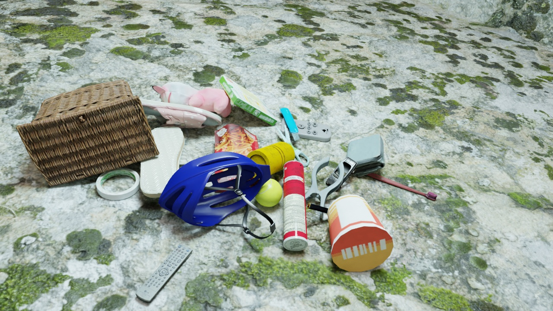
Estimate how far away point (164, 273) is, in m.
0.745
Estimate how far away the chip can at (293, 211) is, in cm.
89.2
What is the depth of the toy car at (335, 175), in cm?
101.4
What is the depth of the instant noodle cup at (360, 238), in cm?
83.7
